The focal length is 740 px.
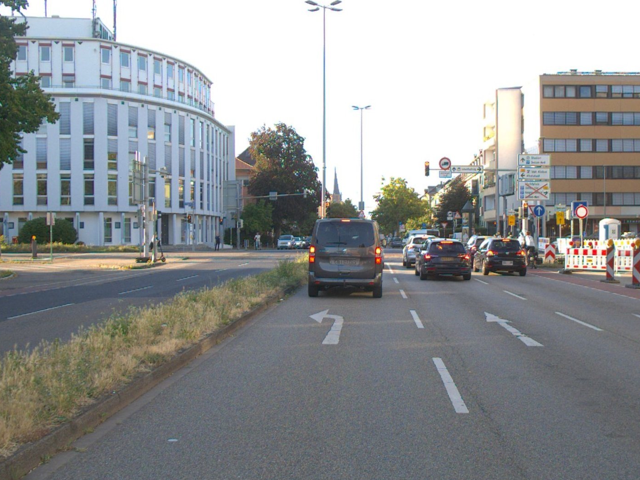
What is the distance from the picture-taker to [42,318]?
14.4 meters

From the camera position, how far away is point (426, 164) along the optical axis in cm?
4347

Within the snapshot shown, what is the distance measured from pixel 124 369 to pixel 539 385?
4145 mm

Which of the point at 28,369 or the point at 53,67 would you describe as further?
the point at 53,67

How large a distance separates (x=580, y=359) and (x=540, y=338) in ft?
5.61

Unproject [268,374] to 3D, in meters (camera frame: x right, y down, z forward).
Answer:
(-0.56, 1.42, 8.22)

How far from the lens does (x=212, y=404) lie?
265 inches

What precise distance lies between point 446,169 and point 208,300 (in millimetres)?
31605

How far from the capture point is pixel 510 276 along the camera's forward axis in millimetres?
27939

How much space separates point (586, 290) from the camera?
69.3 feet

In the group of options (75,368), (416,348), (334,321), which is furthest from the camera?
(334,321)

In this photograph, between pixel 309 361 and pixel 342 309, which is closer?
pixel 309 361

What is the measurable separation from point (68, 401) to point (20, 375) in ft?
3.15

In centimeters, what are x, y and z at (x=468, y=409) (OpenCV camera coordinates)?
(131, 143, 649)

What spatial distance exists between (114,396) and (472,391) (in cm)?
336

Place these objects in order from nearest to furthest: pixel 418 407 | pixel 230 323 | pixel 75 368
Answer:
1. pixel 418 407
2. pixel 75 368
3. pixel 230 323

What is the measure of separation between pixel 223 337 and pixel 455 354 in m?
3.47

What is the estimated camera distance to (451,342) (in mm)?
10698

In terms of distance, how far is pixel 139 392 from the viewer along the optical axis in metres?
6.99

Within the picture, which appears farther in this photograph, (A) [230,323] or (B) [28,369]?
(A) [230,323]

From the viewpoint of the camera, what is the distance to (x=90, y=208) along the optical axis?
80214 mm

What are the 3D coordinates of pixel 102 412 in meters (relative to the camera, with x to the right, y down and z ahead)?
(-1.76, 1.33, 6.14)

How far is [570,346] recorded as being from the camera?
10198 mm
